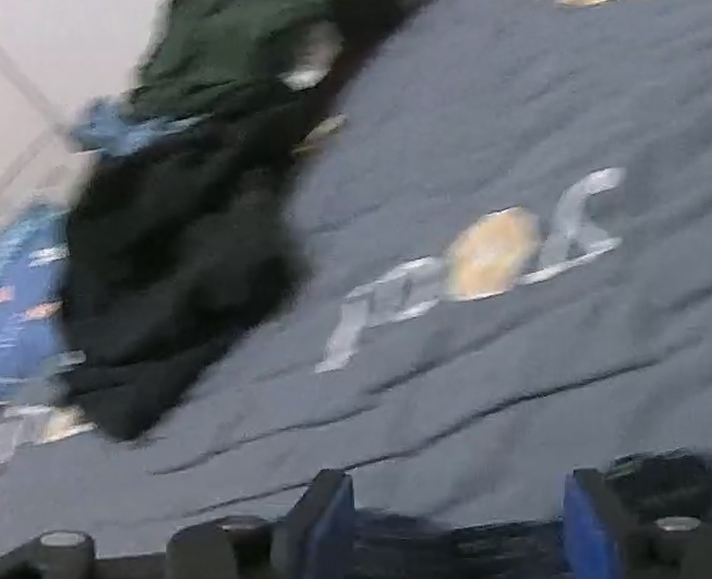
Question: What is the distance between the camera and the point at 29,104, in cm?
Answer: 249.5 cm from the camera.

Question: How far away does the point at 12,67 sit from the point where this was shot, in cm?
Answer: About 245.6 cm.

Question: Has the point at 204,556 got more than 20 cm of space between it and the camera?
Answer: no

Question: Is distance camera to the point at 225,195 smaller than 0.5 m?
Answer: no

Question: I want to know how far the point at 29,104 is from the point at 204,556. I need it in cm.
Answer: Looks like 271.7 cm.

